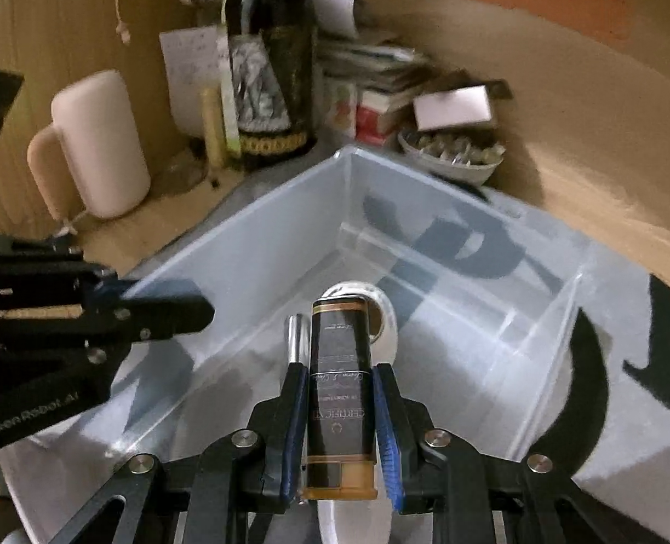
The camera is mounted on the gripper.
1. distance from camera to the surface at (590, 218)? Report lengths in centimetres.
30.2 cm
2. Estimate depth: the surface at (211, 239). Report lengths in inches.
6.0 in
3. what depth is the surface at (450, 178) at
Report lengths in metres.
0.292 m
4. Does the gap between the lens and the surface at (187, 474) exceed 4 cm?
yes
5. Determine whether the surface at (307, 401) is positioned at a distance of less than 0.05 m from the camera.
no
